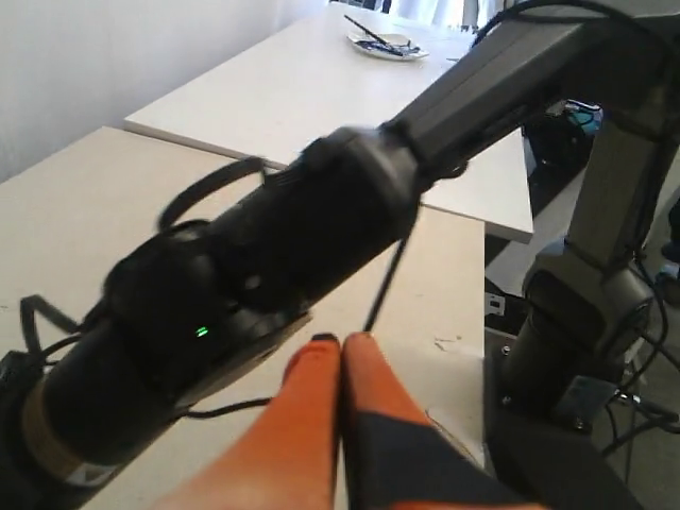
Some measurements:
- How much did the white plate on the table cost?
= I can't tell the plate's price from the photo.
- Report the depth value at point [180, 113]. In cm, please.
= 107.0
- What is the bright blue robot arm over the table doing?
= The robot arm is black or dark grey, not bright blue, and a still photo doesn't show what it's doing.
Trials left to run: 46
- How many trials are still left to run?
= 46 trials
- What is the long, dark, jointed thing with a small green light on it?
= It's a robot arm.
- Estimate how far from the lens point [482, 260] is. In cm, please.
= 79.4
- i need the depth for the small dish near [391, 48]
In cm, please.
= 166.2
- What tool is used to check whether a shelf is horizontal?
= A spirit level
